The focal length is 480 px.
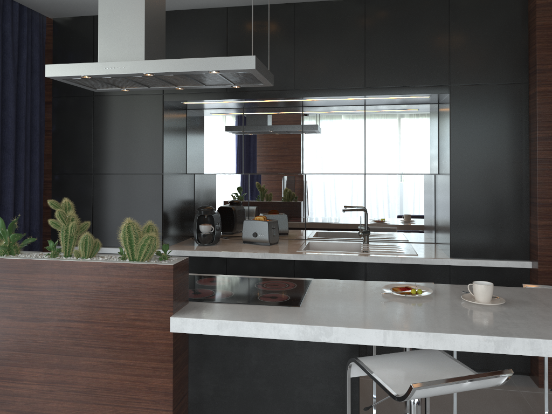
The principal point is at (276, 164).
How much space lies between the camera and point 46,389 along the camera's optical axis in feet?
6.67

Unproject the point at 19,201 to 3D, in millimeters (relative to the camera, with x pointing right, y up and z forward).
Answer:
(-1857, -270, 3442)

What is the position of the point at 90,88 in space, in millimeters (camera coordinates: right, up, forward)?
(-1020, 421, 2623)

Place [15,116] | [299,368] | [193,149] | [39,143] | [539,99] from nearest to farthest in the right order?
[299,368] → [539,99] → [15,116] → [39,143] → [193,149]

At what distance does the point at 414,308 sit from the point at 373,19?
2.06 meters

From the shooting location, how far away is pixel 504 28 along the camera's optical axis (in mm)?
3149

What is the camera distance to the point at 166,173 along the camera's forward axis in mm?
3627

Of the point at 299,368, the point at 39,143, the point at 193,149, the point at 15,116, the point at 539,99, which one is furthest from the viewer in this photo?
the point at 193,149

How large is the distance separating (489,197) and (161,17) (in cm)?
234

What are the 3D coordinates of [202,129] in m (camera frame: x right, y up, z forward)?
(-0.62, 0.30, 4.02)

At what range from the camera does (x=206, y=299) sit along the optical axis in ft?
7.04

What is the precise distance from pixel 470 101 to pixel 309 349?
2041mm

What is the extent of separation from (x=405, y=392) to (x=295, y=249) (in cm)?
202

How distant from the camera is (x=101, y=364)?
199cm

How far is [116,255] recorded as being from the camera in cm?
214

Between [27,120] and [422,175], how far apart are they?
3.10m

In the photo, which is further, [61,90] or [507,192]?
[61,90]

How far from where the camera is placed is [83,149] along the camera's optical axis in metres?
3.69

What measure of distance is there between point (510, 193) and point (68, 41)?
342 centimetres

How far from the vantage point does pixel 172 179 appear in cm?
374

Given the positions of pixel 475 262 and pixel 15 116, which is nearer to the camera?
pixel 475 262

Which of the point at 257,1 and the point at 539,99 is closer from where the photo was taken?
the point at 539,99

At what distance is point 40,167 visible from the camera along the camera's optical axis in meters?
3.73
